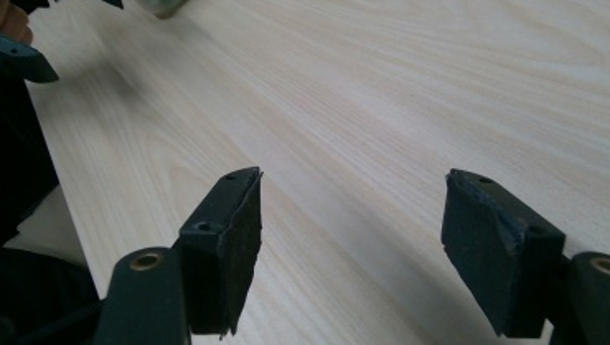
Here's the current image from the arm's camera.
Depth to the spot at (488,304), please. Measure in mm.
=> It's 77 millimeters away.
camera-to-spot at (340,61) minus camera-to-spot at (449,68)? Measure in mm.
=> The spot at (340,61) is 33 millimeters farther back.
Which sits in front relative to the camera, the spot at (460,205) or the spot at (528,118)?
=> The spot at (460,205) is closest.
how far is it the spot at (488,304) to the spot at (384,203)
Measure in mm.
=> Looks like 76 millimeters.
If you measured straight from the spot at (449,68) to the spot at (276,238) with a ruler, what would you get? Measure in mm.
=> Straight line: 117 millimeters.
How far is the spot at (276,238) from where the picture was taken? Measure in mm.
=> Somewhere near 165 millimeters.
